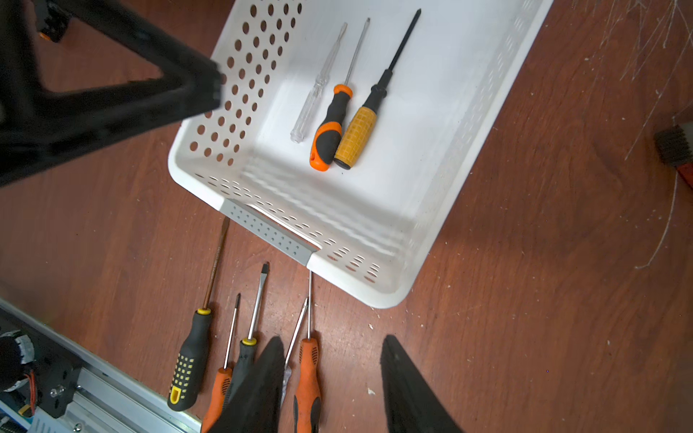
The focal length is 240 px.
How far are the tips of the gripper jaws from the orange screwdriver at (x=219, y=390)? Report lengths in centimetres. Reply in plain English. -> That's about 22.8 cm.
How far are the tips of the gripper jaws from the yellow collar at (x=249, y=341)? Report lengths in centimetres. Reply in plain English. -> That's about 19.1 cm.
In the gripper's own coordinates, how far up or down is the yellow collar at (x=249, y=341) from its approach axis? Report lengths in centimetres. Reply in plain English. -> Move 13.5 cm down.
